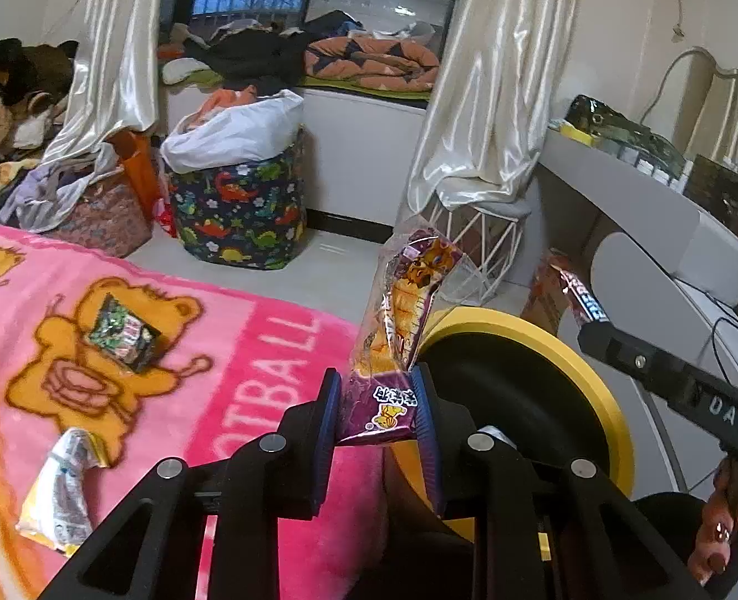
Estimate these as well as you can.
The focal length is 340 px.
measured depth of point 361,211 ... 58.5 in
point 314,451 distance from viewpoint ... 3.1 in
point 361,211–point 314,451 distance ... 58.0 in
true distance point 168,161 to point 184,353 ... 37.1 in
